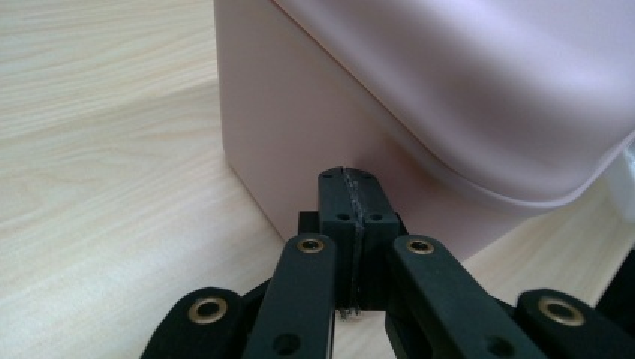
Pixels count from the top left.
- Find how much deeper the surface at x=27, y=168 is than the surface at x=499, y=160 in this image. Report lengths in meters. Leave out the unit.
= 0.119
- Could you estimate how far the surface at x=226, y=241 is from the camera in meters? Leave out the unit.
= 0.186
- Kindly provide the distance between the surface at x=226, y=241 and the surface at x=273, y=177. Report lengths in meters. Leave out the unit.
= 0.048
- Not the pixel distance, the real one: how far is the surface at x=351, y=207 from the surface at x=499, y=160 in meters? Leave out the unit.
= 0.036
